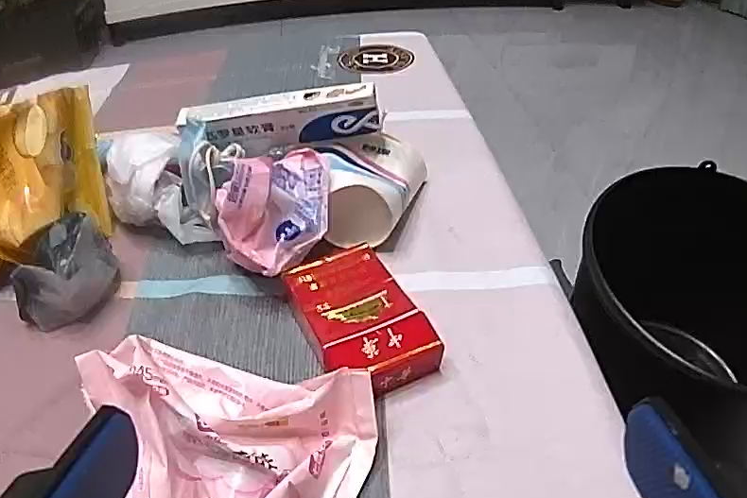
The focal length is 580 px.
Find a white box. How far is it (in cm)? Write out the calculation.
Location: (311, 115)
Edge pixels: (206, 133), (377, 107)
Apparent span = sqrt((377 - 206)^2 + (133 - 107)^2) = 173 px
Actual span ≈ 11.3 cm
Depth = focal length * actual span / apparent span = 580 * 11.3 / 173 = 37.9 cm
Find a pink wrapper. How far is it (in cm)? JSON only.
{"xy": [243, 453], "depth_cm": 22.4}
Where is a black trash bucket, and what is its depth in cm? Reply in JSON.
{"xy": [711, 299], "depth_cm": 47.8}
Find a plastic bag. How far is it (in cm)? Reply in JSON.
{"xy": [70, 273], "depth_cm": 30.7}
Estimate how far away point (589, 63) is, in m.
1.65
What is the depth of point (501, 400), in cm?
28.9
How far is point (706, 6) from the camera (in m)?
2.25
